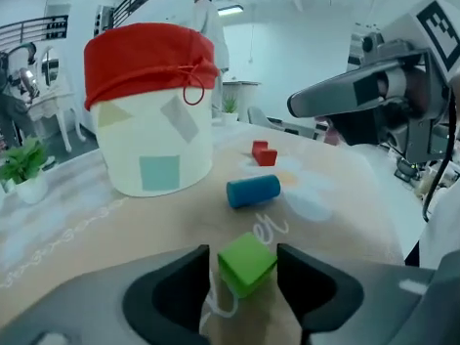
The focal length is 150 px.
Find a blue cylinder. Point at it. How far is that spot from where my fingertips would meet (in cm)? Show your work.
Where the fingertips would meet: pixel (250, 241), depth ≈ 11.0 cm
Blue cylinder: pixel (252, 191), depth ≈ 16.7 cm
Forward = object depth − fingertip depth = 16.7 − 11.0 = 5.7 cm
Right of the fingertips ≈ 0.6 cm
Down from the fingertips ≈ -3.4 cm
Total distance = √(forward² + right² + down²) = √(5.7² + 0.6² + (-3.4)²) = 6.7 cm
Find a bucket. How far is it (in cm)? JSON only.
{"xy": [150, 76], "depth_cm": 10.9}
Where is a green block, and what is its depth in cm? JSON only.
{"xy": [245, 262], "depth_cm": 8.7}
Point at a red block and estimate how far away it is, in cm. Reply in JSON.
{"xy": [265, 155], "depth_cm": 26.1}
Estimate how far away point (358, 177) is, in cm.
26.3
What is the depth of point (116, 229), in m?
0.124
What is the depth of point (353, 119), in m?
0.129
